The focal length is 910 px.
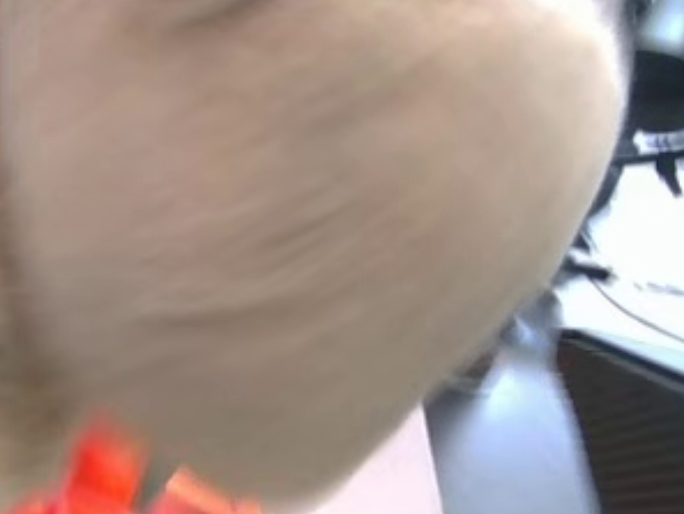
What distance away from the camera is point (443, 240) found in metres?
0.094

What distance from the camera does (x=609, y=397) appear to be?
0.321ft

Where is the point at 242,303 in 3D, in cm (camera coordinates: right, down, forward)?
(-1.0, 0.5, 9.0)

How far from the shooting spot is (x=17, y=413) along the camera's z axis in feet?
0.328

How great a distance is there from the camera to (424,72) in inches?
3.59

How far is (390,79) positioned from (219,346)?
3.1 centimetres

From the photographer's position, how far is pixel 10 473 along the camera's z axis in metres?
0.103

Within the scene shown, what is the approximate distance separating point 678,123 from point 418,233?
0.362 m

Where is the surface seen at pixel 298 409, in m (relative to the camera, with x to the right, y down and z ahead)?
(-0.005, 0.016, 0.095)

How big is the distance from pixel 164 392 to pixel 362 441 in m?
0.023

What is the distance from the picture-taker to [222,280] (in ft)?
0.292

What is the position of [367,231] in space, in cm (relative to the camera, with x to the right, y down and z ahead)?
(0.2, -0.2, 9.1)

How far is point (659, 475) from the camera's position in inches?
3.40

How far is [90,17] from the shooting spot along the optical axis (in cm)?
8.7

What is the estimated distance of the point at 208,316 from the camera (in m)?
0.090

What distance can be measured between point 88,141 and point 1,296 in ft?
0.070

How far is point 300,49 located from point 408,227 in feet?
0.067
